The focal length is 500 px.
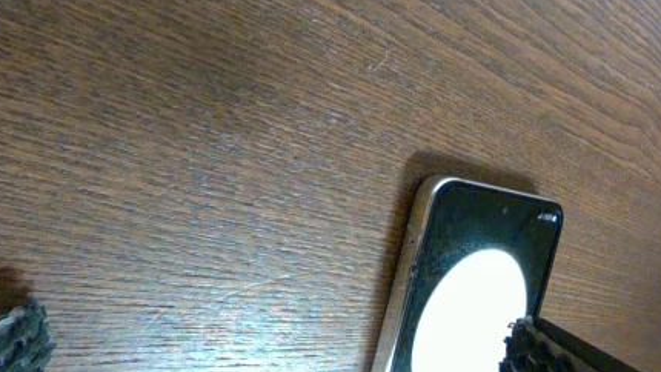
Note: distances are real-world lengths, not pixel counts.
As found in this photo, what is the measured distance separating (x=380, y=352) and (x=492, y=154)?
0.245 feet

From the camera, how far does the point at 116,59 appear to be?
95mm

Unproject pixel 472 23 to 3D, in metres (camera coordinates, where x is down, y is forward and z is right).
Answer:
(-0.050, 0.155, 0.043)

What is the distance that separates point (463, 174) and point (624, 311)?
0.15m

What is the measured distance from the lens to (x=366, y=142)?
0.455ft

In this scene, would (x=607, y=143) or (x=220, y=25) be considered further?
(x=607, y=143)

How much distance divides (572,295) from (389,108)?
13.7 centimetres

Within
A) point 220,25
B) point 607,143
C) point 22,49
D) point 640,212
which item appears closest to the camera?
point 22,49

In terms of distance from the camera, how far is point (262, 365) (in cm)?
13.2

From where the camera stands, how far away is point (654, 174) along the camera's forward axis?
25.0cm

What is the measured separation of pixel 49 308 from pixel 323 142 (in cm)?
7.3

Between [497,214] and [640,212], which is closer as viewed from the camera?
[497,214]

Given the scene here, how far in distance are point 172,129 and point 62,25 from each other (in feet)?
0.10

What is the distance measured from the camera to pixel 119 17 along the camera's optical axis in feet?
0.31

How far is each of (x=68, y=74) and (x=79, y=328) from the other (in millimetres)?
52

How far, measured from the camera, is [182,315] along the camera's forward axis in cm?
11.5

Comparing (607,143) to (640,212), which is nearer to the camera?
(607,143)

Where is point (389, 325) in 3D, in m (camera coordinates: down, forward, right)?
(0.041, 0.153, 0.017)

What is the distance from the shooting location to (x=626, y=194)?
9.31 inches

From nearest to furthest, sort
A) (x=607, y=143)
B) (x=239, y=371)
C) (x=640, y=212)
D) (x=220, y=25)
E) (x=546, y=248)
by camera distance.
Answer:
1. (x=220, y=25)
2. (x=239, y=371)
3. (x=546, y=248)
4. (x=607, y=143)
5. (x=640, y=212)

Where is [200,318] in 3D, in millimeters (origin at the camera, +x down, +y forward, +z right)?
(32, 118, -31)

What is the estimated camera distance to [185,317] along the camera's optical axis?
0.12 meters

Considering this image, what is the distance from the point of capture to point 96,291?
0.335ft
